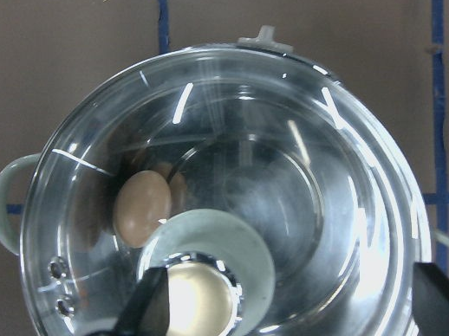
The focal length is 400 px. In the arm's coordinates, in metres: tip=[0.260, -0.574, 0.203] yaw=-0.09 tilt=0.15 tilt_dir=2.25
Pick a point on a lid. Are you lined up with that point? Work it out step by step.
Lid: pixel (250, 132)
Going straight down, the gripper lands at: (295, 205)
Gap right in the image: about -0.033 m
Gap up in the image: about 0.057 m
Image right, in the arm's axes = (cos(yaw), sin(yaw)) = (cos(-0.09), sin(-0.09)) = (0.996, -0.090)
Image up, in the arm's axes = (-sin(yaw), cos(yaw)) = (0.090, 0.996)
Move = gap right * image right + gap up * image up = -0.033 * (0.996, -0.090) + 0.057 * (0.090, 0.996) = (-0.028, 0.060) m
Target = tip + move = (0.260, -0.574) + (-0.028, 0.060) = (0.232, -0.514) m
Length of the move = sqrt((-0.028)^2 + 0.060^2) = 0.066 m
Lined up (within 0.02 m)? 0.066 >= 0.02, so no
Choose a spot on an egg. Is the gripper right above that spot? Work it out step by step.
Egg: pixel (143, 202)
Going straight down, the gripper lands at: (295, 205)
Gap right in the image: about -0.111 m
Gap up in the image: about 0.007 m
Image right, in the arm's axes = (cos(yaw), sin(yaw)) = (cos(-0.09), sin(-0.09)) = (0.996, -0.090)
Image up, in the arm's axes = (-sin(yaw), cos(yaw)) = (0.090, 0.996)
Move = gap right * image right + gap up * image up = -0.111 * (0.996, -0.090) + 0.007 * (0.090, 0.996) = (-0.110, 0.017) m
Target = tip + move = (0.260, -0.574) + (-0.110, 0.017) = (0.150, -0.557) m
Length of the move = sqrt((-0.110)^2 + 0.017^2) = 0.111 m
Lined up (within 0.02 m)? 0.111 >= 0.02, so no
